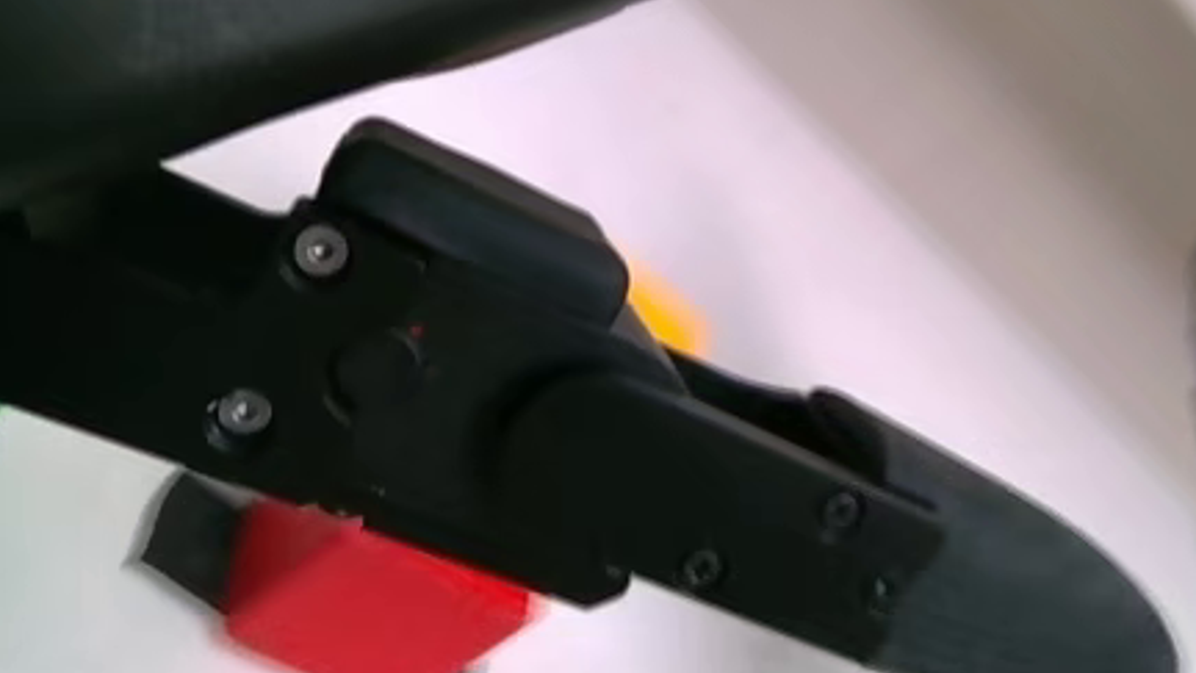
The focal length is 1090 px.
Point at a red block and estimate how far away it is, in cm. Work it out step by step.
Location: (377, 638)
Opposite edges: (234, 565), (474, 659)
Size in pixels = √((474 - 234)² + (659 - 565)²) = 258 px
Real size ≈ 5.6 cm
Distance from the camera = focal length × real size / size in pixels = 1090 × 5.6 / 258 = 23.7 cm
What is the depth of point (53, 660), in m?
0.20
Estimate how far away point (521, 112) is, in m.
0.44
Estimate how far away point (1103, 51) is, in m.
0.69
